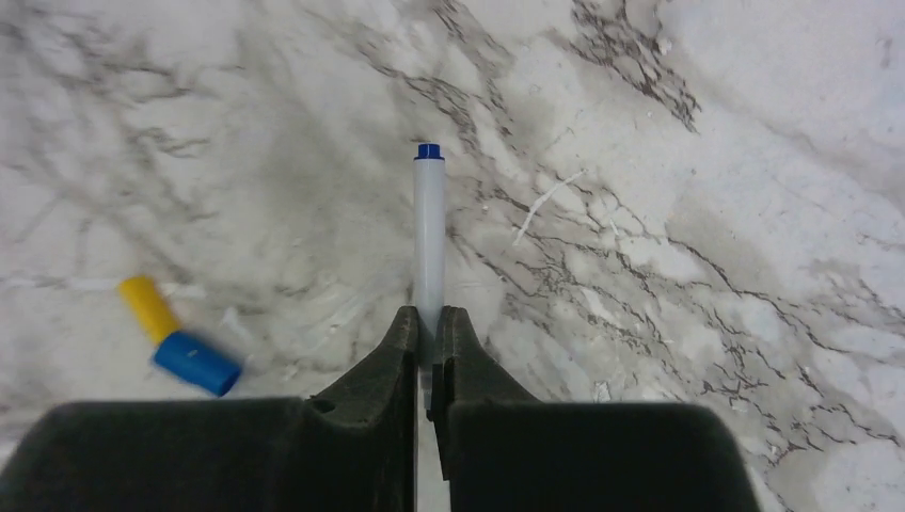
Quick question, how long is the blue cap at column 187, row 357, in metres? Best guess, 0.032 metres.
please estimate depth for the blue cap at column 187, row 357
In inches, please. I'd say 7.2 inches.
